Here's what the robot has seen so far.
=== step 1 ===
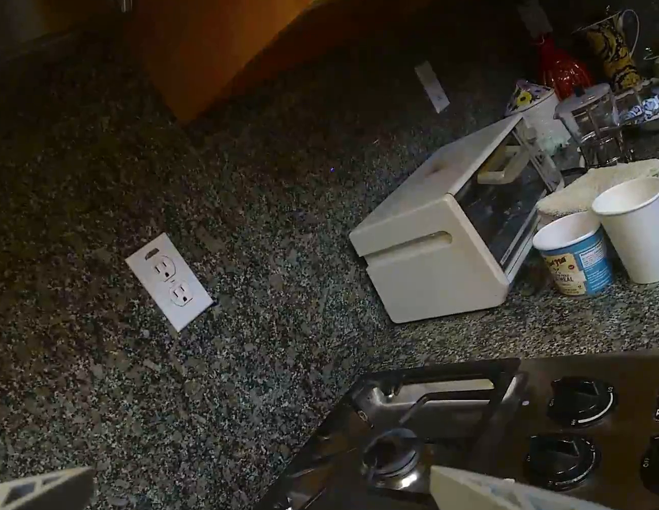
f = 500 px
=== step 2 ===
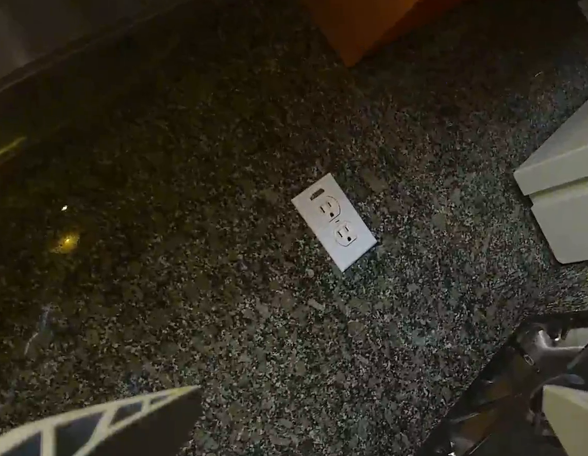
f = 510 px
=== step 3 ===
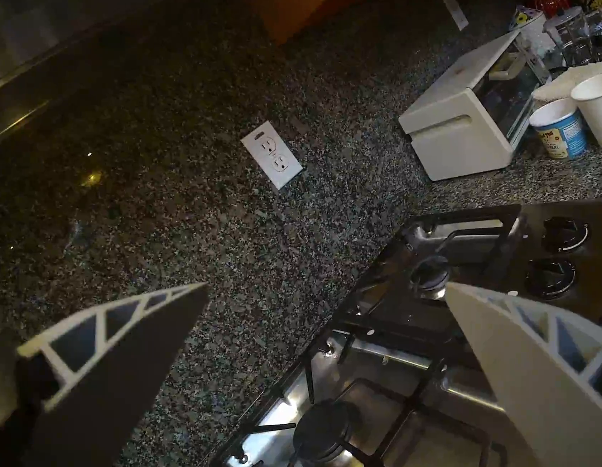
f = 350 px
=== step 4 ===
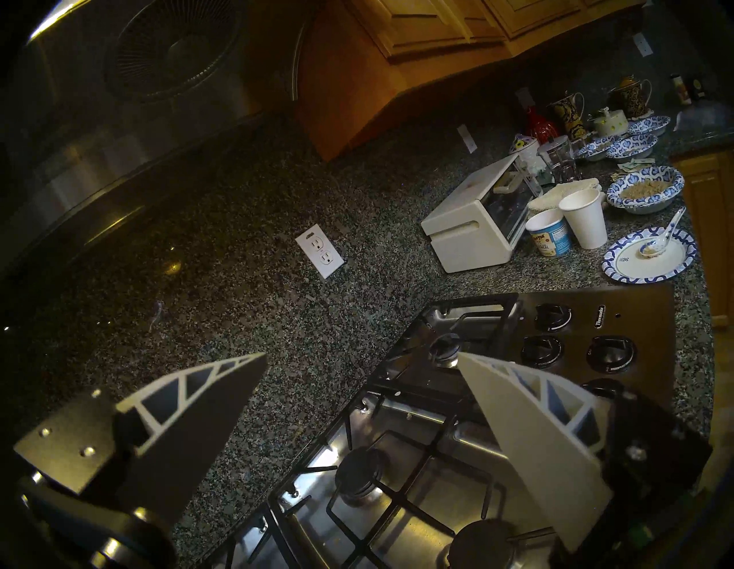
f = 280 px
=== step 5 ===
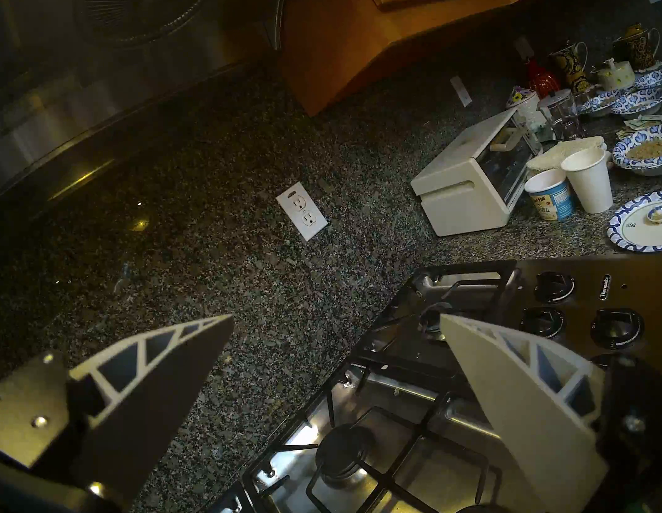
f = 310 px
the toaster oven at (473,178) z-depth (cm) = 66
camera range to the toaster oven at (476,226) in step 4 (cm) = 69
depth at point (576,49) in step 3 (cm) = 65
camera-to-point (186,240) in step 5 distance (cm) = 52
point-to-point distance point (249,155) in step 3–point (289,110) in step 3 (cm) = 13
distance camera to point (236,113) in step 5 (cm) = 58
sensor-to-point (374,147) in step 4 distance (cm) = 77
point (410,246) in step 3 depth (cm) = 65
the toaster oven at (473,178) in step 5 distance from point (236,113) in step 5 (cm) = 53
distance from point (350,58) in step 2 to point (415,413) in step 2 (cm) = 49
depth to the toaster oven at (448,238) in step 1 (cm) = 74
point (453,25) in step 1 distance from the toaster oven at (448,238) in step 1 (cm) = 81
